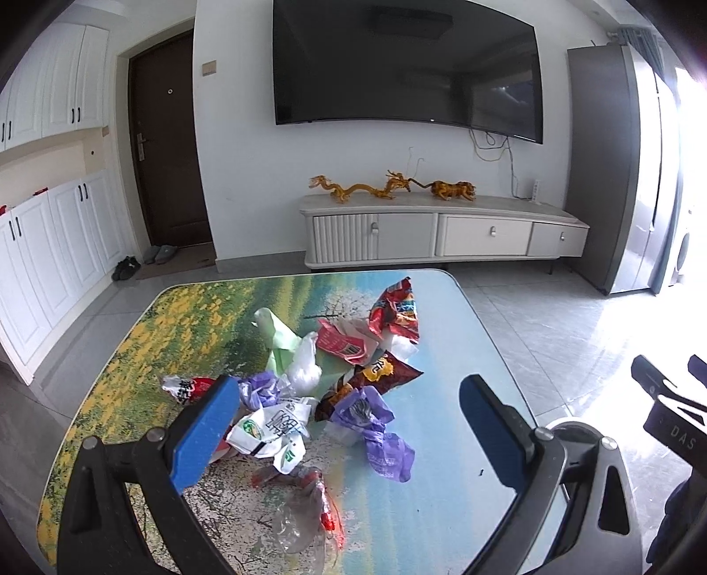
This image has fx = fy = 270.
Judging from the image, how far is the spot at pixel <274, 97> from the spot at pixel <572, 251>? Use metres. 1.988 meters
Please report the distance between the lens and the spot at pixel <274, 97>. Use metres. 1.018 meters from the camera.
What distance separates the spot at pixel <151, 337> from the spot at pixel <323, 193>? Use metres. My estimate is 1.192 meters.
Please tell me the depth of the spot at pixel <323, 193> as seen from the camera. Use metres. It's roughly 1.357 meters from the lens.
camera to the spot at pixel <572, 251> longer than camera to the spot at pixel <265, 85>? yep
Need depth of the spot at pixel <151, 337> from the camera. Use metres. That's 0.355 meters.
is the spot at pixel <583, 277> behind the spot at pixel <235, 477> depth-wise yep
